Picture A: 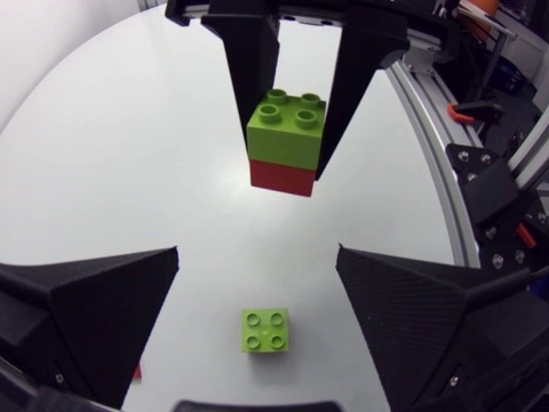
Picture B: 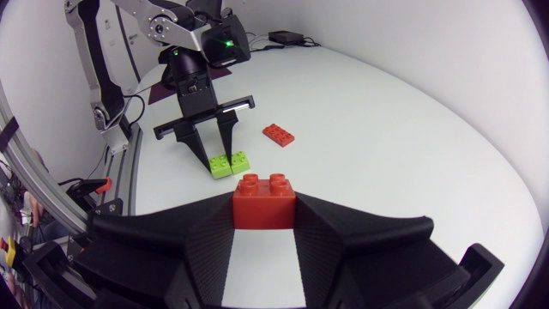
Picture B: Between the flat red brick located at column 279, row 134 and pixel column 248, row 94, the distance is 233 mm.
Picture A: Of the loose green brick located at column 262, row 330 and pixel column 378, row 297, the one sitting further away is the loose green brick located at column 262, row 330.
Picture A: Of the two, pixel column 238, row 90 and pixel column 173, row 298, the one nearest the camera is pixel column 238, row 90.
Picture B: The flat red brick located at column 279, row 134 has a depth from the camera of 383 mm.
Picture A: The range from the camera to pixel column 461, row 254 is 206 mm.
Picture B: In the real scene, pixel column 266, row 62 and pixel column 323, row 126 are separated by 509 mm, point to point.
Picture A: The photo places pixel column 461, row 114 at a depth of 257 mm.
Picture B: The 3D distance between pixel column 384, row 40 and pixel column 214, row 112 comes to 698 mm.
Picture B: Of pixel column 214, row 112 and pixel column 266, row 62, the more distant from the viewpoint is pixel column 266, row 62.
